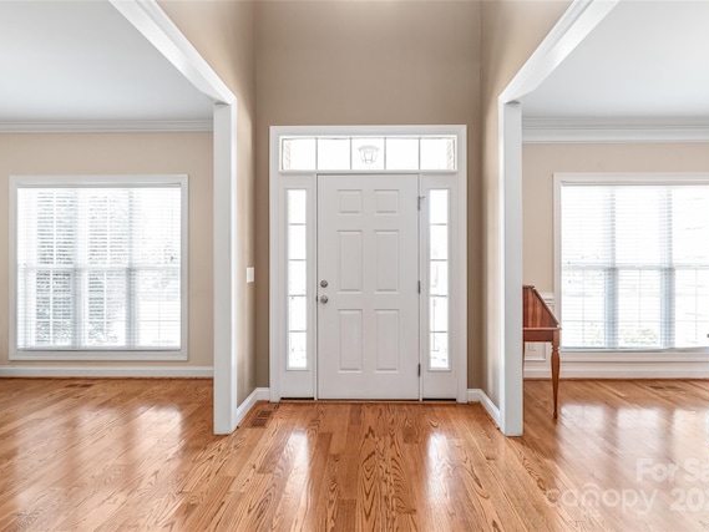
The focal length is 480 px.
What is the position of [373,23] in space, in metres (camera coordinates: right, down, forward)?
(0.16, -2.08, 4.09)

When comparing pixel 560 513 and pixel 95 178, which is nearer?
pixel 560 513

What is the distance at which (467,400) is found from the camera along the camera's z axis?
13.3 ft

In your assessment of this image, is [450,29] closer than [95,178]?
Yes

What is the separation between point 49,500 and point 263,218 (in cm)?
245

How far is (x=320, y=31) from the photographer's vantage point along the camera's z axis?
4114mm

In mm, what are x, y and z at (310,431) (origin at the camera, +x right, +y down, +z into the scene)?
(-307, 1172, 3390)

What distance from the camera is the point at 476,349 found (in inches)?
160

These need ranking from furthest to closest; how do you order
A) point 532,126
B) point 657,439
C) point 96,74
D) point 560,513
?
point 532,126, point 96,74, point 657,439, point 560,513

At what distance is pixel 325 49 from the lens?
13.5 ft

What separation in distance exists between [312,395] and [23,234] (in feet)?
11.9

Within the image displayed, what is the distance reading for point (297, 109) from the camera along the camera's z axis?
4131 millimetres

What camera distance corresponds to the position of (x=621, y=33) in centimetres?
315

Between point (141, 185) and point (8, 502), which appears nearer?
point (8, 502)

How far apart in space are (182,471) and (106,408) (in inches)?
66.8

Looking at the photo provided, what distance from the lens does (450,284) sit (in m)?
4.08

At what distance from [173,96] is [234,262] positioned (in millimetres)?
1860

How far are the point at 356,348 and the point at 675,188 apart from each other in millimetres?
3721

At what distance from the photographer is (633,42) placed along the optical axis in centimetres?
327

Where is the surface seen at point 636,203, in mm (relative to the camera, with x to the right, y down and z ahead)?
(2933, -648, 4904)

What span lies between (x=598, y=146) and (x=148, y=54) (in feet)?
14.0

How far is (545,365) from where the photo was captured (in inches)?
192

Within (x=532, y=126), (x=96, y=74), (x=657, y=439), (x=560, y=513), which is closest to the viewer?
(x=560, y=513)
